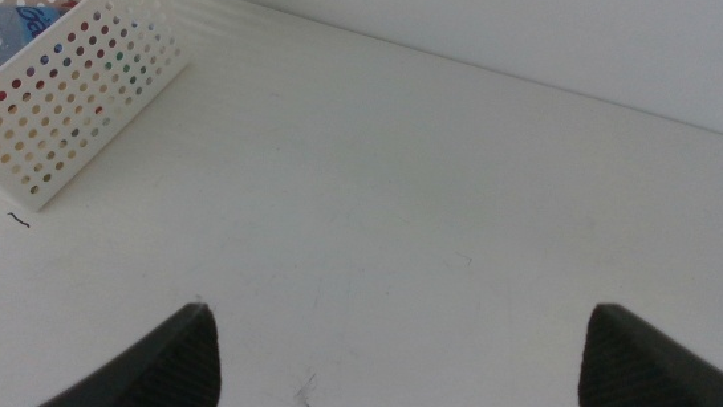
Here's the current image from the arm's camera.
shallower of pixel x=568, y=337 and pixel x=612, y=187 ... Pixel x=568, y=337.
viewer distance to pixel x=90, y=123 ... 58.2 cm.
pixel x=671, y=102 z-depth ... 55.6 cm.
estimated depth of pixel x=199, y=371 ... 10.8 cm.
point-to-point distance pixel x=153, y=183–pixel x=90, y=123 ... 8.3 cm.
